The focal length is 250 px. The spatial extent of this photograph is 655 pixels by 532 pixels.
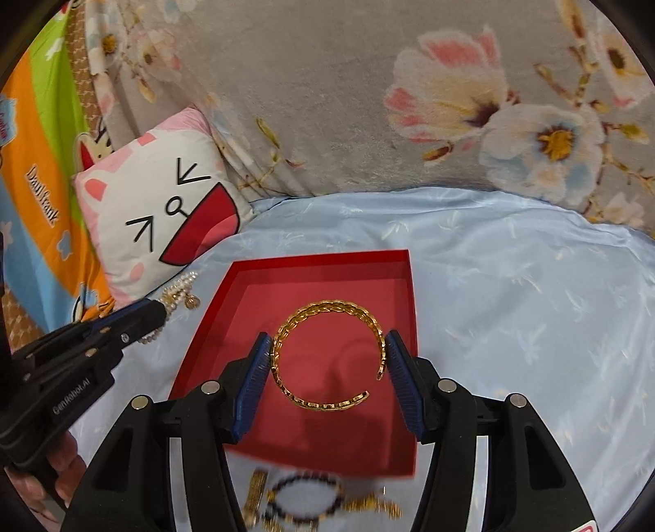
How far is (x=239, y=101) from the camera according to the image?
0.356 meters

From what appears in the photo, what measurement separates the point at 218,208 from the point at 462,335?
457 millimetres

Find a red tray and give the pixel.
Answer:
(405, 286)

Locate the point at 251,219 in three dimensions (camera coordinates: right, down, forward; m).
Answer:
(-0.162, -0.115, 0.502)

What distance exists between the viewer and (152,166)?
0.369m

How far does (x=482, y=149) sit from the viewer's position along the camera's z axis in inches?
11.52

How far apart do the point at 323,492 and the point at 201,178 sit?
0.518 metres

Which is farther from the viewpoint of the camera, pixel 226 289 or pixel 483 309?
pixel 226 289

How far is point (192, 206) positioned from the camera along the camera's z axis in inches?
16.29

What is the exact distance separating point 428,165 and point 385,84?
148 millimetres

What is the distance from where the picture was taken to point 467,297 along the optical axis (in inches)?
10.71

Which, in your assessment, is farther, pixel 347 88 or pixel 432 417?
pixel 347 88

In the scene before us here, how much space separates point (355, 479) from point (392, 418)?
6.9cm

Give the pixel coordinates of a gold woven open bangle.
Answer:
(328, 356)

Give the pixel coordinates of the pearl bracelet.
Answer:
(180, 292)

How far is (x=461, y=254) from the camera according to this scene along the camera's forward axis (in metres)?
0.305

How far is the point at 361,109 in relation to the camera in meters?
0.316

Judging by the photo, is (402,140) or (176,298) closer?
(176,298)

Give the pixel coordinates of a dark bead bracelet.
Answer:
(307, 497)

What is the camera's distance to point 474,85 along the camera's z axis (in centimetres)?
21.5

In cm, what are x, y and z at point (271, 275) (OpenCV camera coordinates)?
(-8.2, 0.0, 35.5)
